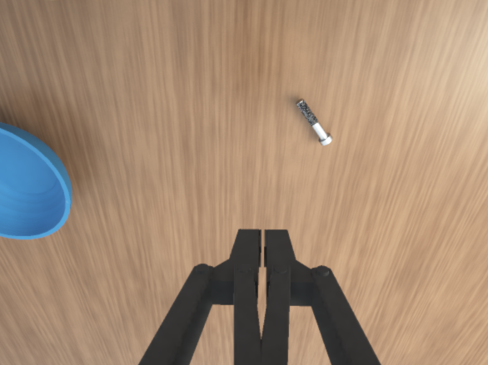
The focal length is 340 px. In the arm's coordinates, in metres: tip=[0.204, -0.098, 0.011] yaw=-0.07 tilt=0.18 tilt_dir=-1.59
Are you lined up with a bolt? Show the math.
Bolt: at (314, 123)
Where the gripper would land: (263, 144)
Error right in the picture ≈ 0.034 m
Error up in the picture ≈ 0.019 m
Picture right, in the arm's axes = (cos(yaw), sin(yaw)) = (cos(-0.07), sin(-0.07)) = (0.998, -0.070)
Picture up, in the arm's axes = (-sin(yaw), cos(yaw)) = (0.070, 0.998)
Move = error right · picture right + error up · picture up = 0.034 · (0.998, -0.070) + 0.019 · (0.070, 0.998) = (0.035, 0.017) m
Target = tip + move = (0.204, -0.098) + (0.035, 0.017) = (0.239, -0.081) m
Distance to move = √(0.035² + 0.017²) = 0.039 m
Lined up (within 0.02 m)? 0.039 ≥ 0.02, so no
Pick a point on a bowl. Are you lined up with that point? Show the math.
Bowl: at (30, 186)
Where the gripper would land: (263, 144)
Error right in the picture ≈ -0.174 m
Error up in the picture ≈ -0.035 m
Picture right, in the arm's axes = (cos(yaw), sin(yaw)) = (cos(-0.07), sin(-0.07)) = (0.998, -0.070)
Picture up, in the arm's axes = (-sin(yaw), cos(yaw)) = (0.070, 0.998)
Move = error right · picture right + error up · picture up = -0.174 · (0.998, -0.070) + (-0.035) · (0.070, 0.998) = (-0.176, -0.023) m
Target = tip + move = (0.204, -0.098) + (-0.176, -0.023) = (0.028, -0.121) m
Distance to move = √((-0.176)² + (-0.023)²) = 0.177 m
Lined up (within 0.02 m)? 0.177 ≥ 0.02, so no
